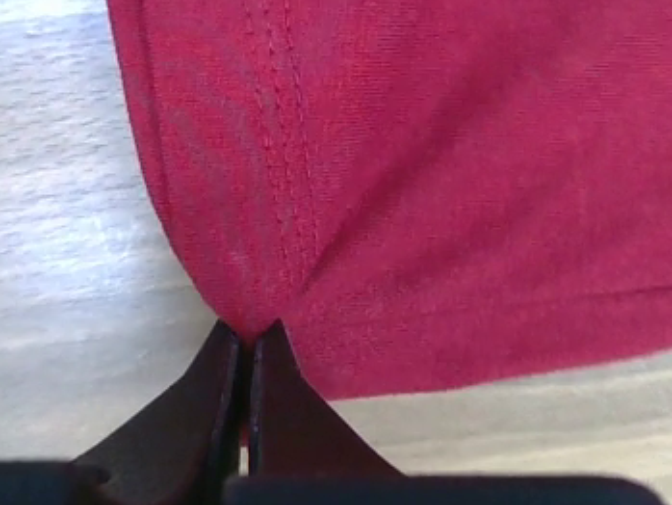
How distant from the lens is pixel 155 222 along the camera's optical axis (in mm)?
152

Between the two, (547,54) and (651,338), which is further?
(651,338)

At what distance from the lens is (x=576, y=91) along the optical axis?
14.9 centimetres

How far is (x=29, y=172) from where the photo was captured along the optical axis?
0.479 ft

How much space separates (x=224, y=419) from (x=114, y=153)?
0.07 metres

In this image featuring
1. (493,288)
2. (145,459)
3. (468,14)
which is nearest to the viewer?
(145,459)

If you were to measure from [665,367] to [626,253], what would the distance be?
3.2 centimetres

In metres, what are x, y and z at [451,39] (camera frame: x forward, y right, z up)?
(0.142, 0.021, 0.040)

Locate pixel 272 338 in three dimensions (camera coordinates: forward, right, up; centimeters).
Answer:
(13.0, -1.1, -1.5)

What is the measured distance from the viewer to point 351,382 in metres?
0.17

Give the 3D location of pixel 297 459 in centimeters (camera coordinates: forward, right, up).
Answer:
(8.1, -0.4, -2.2)

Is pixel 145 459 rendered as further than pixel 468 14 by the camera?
No

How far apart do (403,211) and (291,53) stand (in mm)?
38

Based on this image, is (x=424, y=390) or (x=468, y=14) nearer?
(x=468, y=14)

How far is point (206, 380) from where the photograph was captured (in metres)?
0.11

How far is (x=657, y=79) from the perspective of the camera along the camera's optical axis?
0.490 feet

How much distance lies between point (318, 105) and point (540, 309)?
66mm

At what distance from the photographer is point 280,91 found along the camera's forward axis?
14.2 centimetres

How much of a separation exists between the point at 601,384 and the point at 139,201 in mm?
111

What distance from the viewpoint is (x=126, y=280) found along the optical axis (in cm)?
15.7

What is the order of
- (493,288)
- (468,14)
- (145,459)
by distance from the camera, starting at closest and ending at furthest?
(145,459)
(468,14)
(493,288)

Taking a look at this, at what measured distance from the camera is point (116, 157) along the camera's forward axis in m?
0.15

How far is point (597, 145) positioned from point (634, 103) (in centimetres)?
1.0
